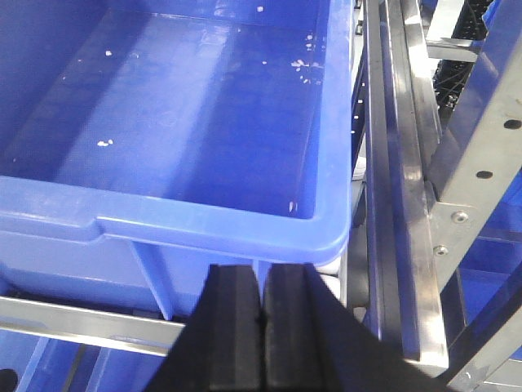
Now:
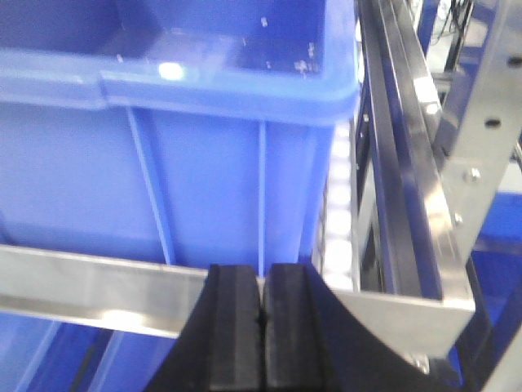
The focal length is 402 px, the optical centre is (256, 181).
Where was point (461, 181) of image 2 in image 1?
[449, 220]
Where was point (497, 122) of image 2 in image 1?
[489, 174]
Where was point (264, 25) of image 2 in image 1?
[260, 10]
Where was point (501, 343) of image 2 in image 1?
[475, 344]
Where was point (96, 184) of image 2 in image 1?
[97, 267]
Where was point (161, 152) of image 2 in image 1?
[159, 251]
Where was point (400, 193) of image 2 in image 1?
[391, 217]
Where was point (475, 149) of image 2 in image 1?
[466, 194]
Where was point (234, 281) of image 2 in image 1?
on the gripper
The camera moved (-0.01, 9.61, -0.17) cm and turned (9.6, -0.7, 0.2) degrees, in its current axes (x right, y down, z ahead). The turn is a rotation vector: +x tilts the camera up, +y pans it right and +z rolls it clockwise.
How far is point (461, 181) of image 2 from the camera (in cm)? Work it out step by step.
In image 1: (449, 220)
Lens distortion: small
With the camera's turn undone = (449, 220) rotated by (-9.6, 0.7, -0.2) degrees = (461, 290)
Shift in y = 290 - 181 = 109 px
Pixels from centre = 290 - 181 = 109 px
Depth = (focal length × move down - pixels from centre × move ahead) / shift = (402 × 9.61 - 109 × (-0.17)) / 109 = (3863.22 - (-18.53)) / 109 = 3881.75 / 109 = 35.6 cm
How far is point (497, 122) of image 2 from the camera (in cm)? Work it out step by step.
In image 1: (489, 174)
Lens distortion: small
With the camera's turn undone = (489, 174) rotated by (-9.6, 0.7, -0.2) degrees = (498, 241)
Shift in y = 241 - 122 = 119 px
Pixels from centre = 241 - 181 = 60 px
Depth = (focal length × move down - pixels from centre × move ahead) / shift = (402 × 9.61 - 60 × (-0.17)) / 119 = (3863.22 - (-10.2)) / 119 = 3873.42 / 119 = 32.5 cm
